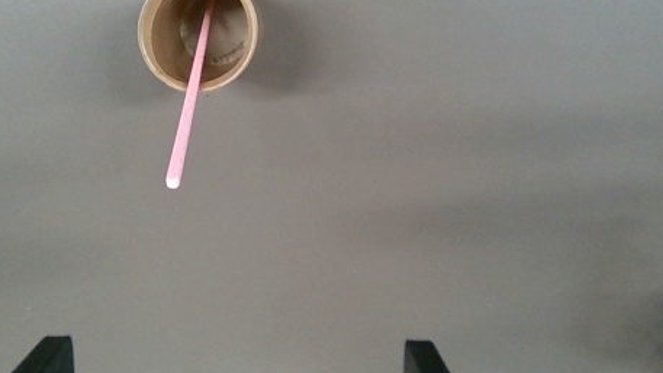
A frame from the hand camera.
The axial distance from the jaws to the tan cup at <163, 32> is 27cm.
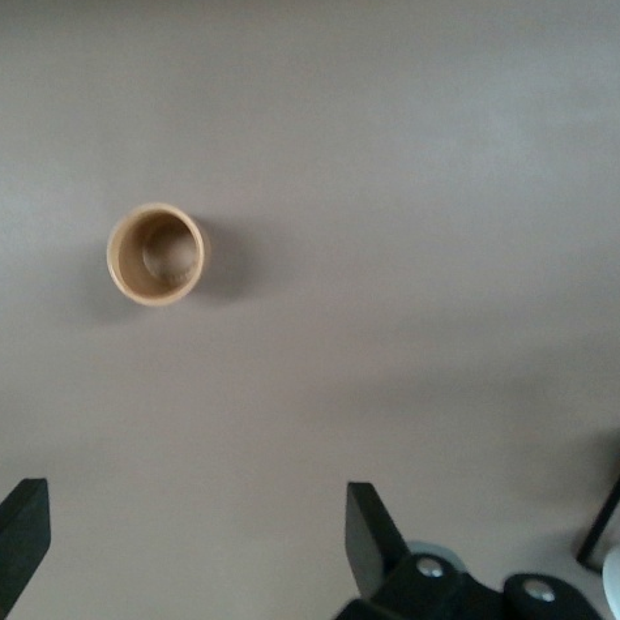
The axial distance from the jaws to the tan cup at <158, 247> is 38cm.
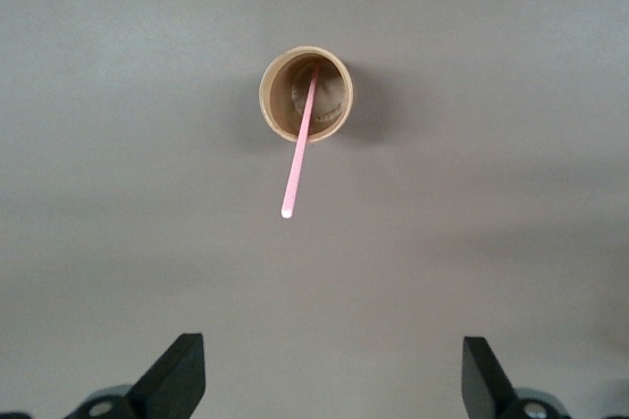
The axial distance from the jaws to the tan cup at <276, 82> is 25cm.
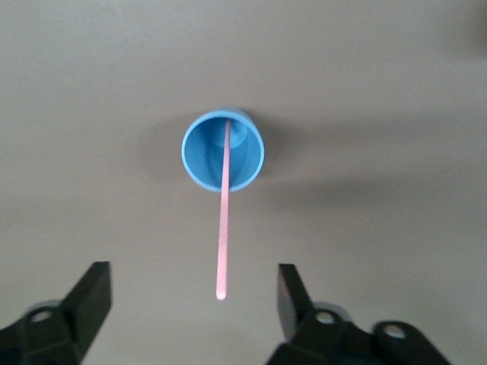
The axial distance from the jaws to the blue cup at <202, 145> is 25cm.
